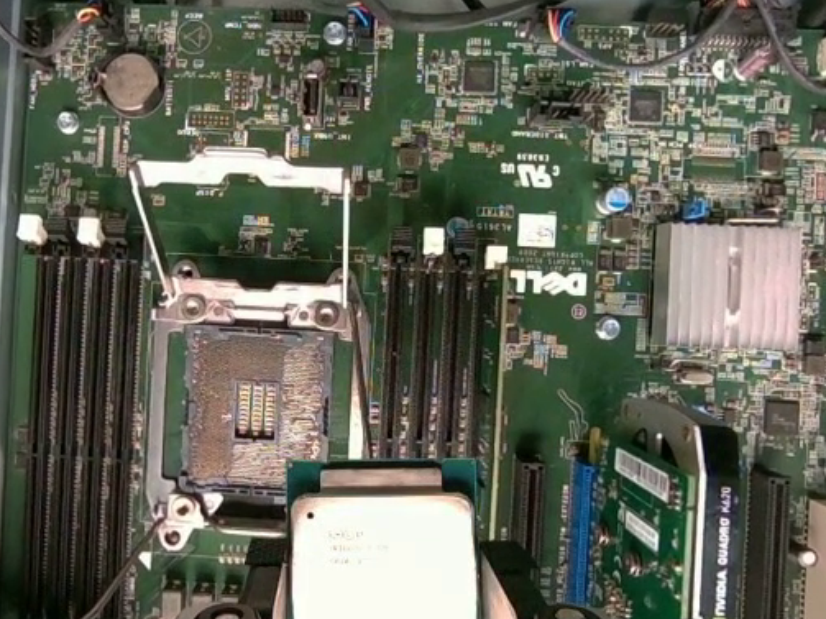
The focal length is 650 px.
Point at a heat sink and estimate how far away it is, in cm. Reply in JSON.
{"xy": [728, 288], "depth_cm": 21.2}
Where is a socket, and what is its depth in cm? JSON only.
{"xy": [252, 403], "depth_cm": 22.8}
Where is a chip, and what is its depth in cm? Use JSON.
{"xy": [383, 583], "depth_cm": 13.2}
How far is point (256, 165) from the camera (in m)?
0.228
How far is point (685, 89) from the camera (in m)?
0.225
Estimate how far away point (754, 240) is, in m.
0.212
